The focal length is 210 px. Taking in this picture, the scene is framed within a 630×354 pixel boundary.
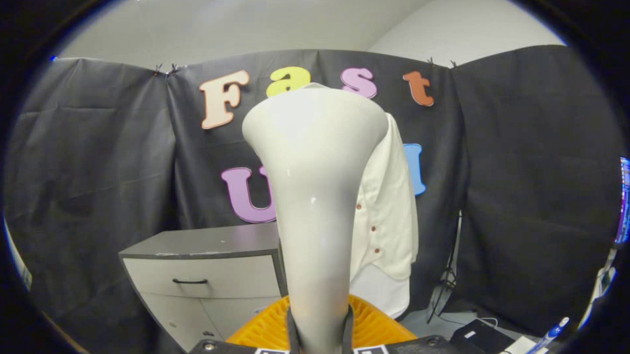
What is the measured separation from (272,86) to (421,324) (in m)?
1.875

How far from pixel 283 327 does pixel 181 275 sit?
52.4cm

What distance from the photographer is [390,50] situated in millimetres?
1424

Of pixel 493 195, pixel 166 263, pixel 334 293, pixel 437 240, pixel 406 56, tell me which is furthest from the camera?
pixel 406 56

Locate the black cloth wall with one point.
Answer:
(94, 176)

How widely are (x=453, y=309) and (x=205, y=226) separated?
169.6cm

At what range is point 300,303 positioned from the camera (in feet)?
0.298

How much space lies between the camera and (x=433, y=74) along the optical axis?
1.100m

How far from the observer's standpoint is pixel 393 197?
589 millimetres

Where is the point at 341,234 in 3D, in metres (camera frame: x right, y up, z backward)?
(0.013, -0.031, -0.098)

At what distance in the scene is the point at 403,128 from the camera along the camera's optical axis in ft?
3.435

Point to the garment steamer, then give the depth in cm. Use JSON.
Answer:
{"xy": [318, 222], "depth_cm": 9.5}

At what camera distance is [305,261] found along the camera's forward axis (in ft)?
0.305

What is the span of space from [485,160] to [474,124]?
250mm

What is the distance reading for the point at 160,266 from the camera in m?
0.418

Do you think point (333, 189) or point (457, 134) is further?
point (457, 134)

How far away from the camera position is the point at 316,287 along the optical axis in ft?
0.295

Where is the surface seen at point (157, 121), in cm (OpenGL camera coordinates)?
(-72.4, 32.5, -76.8)

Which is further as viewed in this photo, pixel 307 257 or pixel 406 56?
pixel 406 56
